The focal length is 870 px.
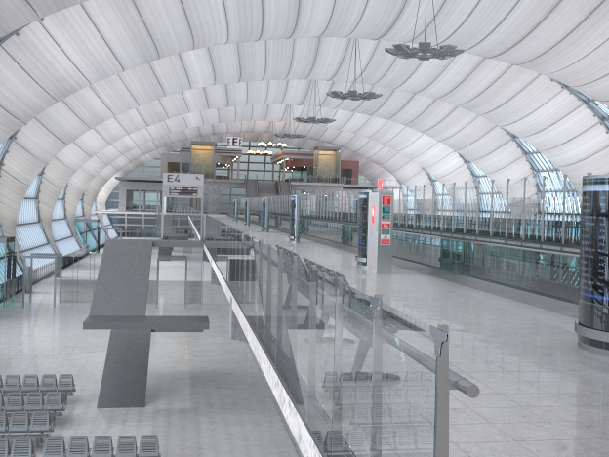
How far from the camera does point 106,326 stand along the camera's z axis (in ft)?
84.1

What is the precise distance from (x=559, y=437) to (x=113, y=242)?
1103 inches

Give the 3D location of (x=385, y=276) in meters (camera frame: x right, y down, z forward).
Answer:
(1.73, 1.03, 18.48)

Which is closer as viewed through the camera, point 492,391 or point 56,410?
point 492,391

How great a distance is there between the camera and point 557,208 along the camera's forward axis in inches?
644

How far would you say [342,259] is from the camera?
79.9 feet

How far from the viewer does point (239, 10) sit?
46274 millimetres

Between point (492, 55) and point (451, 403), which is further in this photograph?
point (492, 55)

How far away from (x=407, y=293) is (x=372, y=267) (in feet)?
15.5

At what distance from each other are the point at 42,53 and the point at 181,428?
85.2 feet

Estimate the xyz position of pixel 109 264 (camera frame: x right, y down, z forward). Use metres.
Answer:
(-6.72, 1.22, 30.54)

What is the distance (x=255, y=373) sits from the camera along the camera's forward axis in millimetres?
33432

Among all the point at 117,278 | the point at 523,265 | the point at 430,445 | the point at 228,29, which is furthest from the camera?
the point at 228,29

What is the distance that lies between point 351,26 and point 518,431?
4628 centimetres

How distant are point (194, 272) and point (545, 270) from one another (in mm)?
41745

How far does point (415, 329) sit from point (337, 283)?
162cm

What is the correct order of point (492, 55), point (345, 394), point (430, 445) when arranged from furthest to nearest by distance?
point (492, 55) → point (345, 394) → point (430, 445)

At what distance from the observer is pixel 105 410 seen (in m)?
27.2

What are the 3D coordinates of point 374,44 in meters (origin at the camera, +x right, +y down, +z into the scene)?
(5.19, -13.67, 63.78)

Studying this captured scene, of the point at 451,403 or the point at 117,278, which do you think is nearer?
the point at 451,403

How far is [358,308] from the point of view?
4.19m

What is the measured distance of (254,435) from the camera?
24.5 m

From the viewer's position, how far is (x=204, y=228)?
106ft
